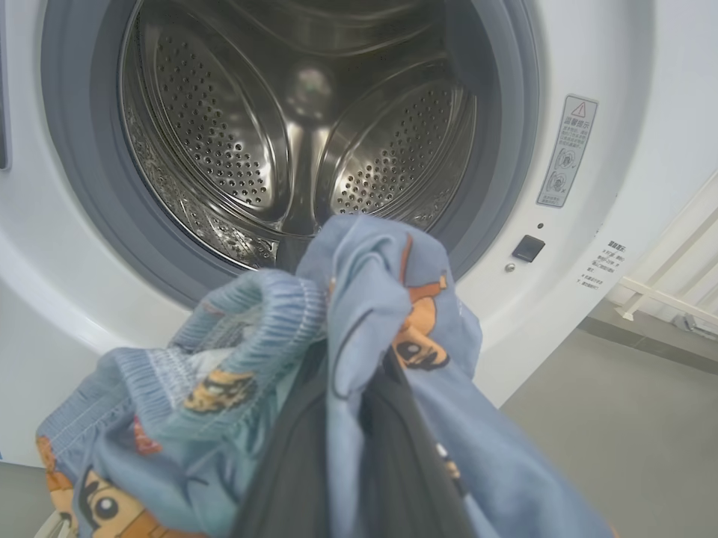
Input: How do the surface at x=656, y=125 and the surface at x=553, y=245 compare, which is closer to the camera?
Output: Between the surface at x=656, y=125 and the surface at x=553, y=245, the lens is nearest to the surface at x=656, y=125.
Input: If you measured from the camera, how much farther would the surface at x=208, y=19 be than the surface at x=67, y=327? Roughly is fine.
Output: The depth of the surface at x=208, y=19 exceeds that of the surface at x=67, y=327 by 215 mm.
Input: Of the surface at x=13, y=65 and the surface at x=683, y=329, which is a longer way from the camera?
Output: For the surface at x=13, y=65 versus the surface at x=683, y=329, the deeper object is the surface at x=683, y=329.
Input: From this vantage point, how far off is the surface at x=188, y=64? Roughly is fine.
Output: The surface at x=188, y=64 sits 545 mm from the camera.
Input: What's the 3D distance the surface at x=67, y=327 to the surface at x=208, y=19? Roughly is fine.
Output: A straight line from the surface at x=67, y=327 to the surface at x=208, y=19 would be 451 mm long.
